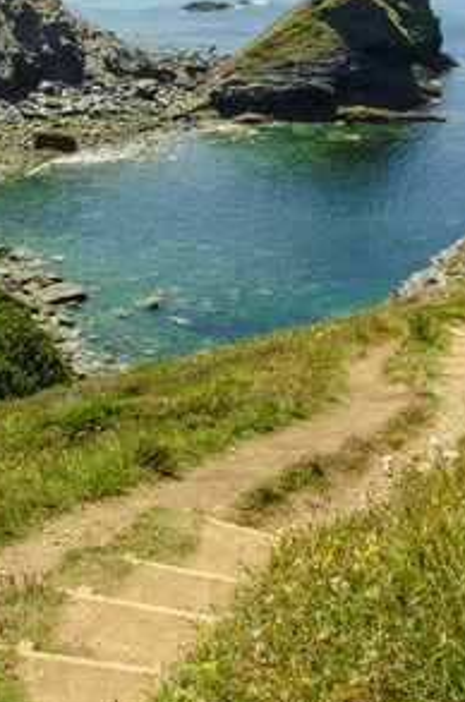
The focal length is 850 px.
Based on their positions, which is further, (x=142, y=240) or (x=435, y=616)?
(x=142, y=240)

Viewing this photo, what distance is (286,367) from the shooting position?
21808mm

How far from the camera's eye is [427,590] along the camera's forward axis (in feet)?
21.2

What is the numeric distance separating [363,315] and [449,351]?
21.4ft

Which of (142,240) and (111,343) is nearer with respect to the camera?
(111,343)

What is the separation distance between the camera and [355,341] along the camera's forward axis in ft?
80.3

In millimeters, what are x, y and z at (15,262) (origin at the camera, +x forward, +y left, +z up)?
(63825, 16349, 6767)

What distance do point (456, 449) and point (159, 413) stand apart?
297 inches

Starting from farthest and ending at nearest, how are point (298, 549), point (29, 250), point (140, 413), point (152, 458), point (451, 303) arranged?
1. point (29, 250)
2. point (451, 303)
3. point (140, 413)
4. point (152, 458)
5. point (298, 549)

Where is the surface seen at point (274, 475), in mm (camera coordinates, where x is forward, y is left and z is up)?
(15786, -779, -2254)

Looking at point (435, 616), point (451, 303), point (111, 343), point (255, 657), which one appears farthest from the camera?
point (111, 343)

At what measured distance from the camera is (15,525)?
13677mm

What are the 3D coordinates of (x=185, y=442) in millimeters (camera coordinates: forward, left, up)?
(16873, 908, -1756)

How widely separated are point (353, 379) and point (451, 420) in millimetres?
3574

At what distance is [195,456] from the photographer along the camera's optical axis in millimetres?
16531

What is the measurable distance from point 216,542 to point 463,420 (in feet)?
23.7

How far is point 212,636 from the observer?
842cm

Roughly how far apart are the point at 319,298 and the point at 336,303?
127cm

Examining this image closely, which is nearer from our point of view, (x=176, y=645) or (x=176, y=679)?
(x=176, y=679)

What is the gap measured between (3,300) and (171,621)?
33673mm

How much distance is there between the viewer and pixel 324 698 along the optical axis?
6.14 metres

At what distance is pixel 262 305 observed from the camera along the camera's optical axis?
57.8 m

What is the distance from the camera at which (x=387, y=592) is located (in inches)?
267
